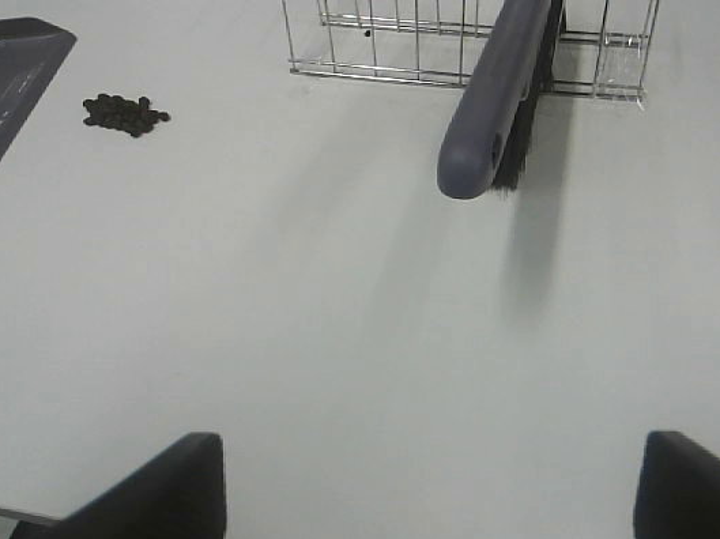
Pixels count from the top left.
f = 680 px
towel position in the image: can't see any towel
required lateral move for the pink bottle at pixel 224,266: no pink bottle visible
